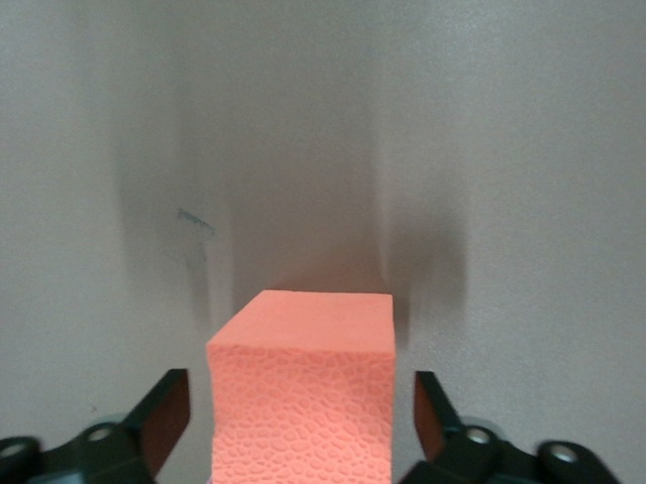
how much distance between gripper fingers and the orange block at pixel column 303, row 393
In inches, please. The fingertips are 2.0 in from the orange block at pixel column 303, row 393.
